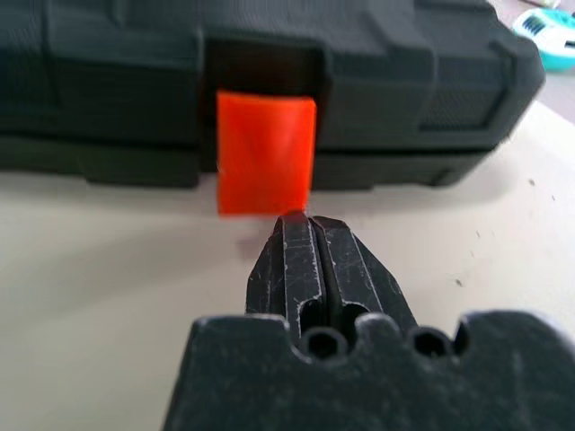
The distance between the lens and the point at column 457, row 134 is 13.6 centimetres.
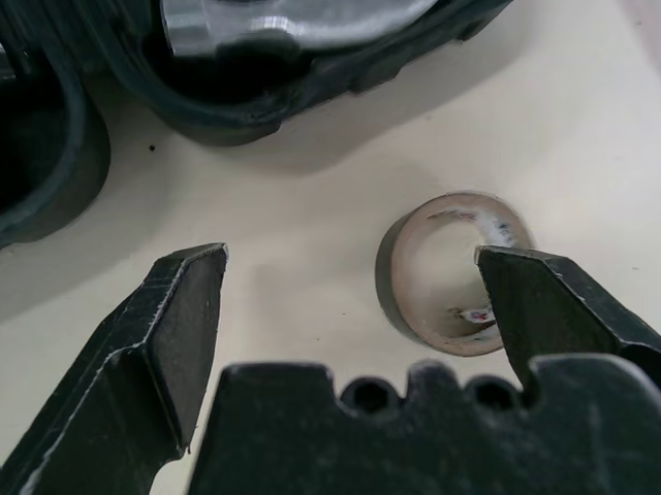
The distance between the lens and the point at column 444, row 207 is 12.7 centimetres.
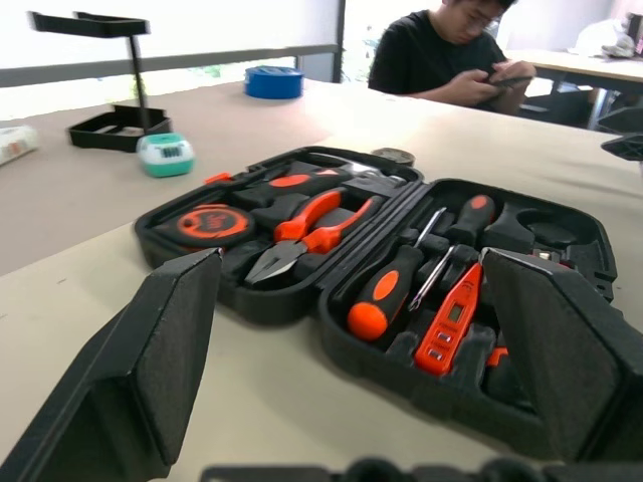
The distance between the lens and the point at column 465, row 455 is 16.7 centimetres.
